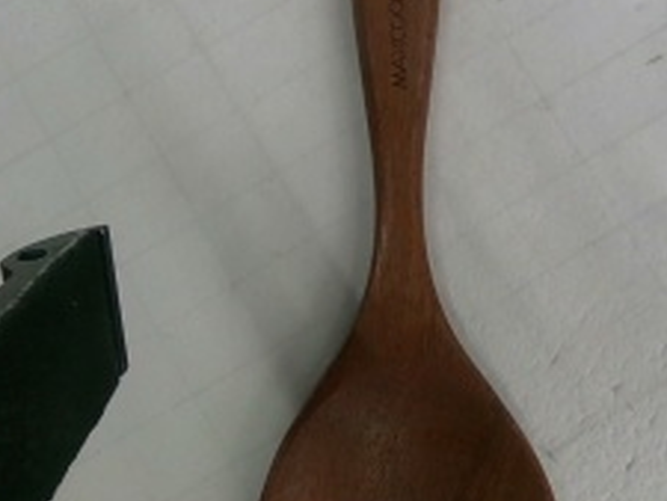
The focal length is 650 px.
Query: Does the gap between the lens and the spot at [662, 63] exceed 82 mm? Reply YES or NO.
Result: YES
Query: What's the distance from my viewpoint to the spot at [440, 211]?
Result: 167 mm
Query: How much is the distance from the spot at [440, 211] to the spot at [662, 63]?
Result: 71 mm
Query: Could you estimate how far the spot at [220, 466] is from the camera?
Result: 169 mm
